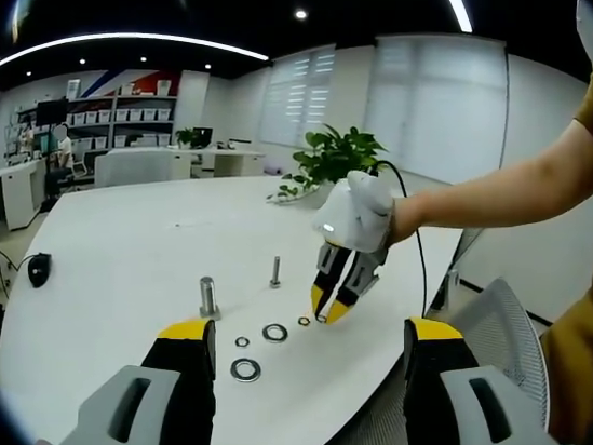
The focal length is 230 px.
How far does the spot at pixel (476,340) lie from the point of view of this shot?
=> 7.5 inches.
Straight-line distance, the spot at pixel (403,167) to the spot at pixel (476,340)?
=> 97.0 inches.
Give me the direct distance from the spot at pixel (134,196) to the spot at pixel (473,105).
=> 112.4 inches.
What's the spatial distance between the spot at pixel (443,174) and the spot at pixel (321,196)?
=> 69.5 inches.
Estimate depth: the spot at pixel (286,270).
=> 18.0 inches.
